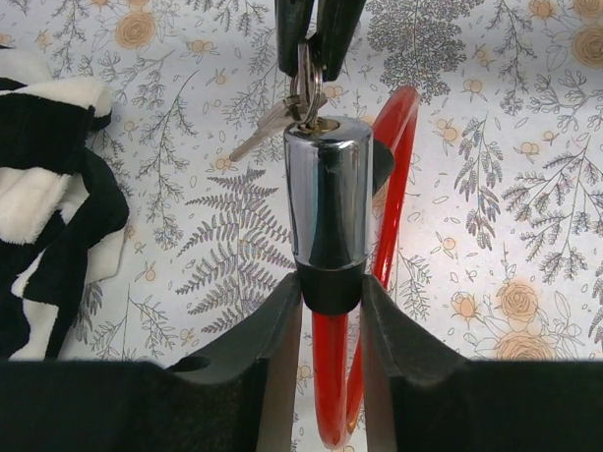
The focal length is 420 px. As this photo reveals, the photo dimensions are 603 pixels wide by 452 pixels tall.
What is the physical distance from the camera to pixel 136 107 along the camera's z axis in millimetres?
386

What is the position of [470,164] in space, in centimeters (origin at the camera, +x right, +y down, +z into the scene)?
(13.3, -4.8, 32.2)

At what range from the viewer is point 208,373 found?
2.67 inches

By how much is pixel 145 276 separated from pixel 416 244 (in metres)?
0.216

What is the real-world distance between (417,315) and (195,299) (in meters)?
0.171

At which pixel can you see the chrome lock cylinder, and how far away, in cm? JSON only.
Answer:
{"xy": [330, 199], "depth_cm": 11.3}

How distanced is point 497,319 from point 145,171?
1.003 feet

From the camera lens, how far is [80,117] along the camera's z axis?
330 millimetres

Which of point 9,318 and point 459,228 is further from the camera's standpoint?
point 9,318

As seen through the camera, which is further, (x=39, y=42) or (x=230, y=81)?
(x=39, y=42)

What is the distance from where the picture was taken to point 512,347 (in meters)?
0.288

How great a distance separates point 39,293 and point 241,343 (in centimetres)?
28.7

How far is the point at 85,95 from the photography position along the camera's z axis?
333 mm

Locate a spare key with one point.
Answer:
(257, 139)

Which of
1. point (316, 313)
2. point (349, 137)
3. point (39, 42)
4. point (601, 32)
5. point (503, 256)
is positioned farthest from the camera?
point (39, 42)

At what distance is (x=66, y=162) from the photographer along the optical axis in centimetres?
32.7

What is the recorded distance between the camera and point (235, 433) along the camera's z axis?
56 mm

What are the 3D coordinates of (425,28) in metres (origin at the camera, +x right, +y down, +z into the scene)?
(0.107, -0.170, 0.355)

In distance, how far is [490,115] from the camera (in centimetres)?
32.8
